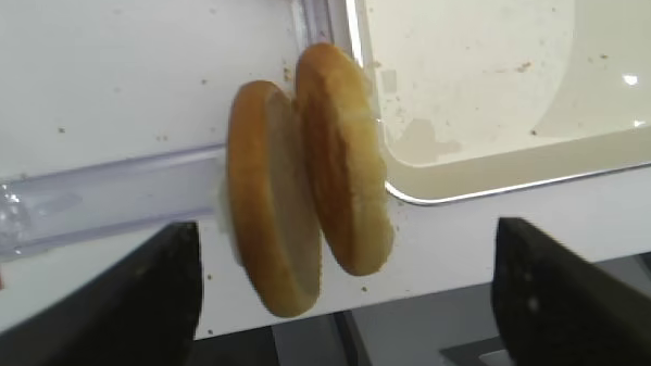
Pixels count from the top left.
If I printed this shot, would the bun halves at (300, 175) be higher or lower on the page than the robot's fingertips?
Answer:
Higher
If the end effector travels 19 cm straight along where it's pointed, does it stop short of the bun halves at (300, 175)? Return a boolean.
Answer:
False
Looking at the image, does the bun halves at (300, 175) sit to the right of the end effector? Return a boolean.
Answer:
False
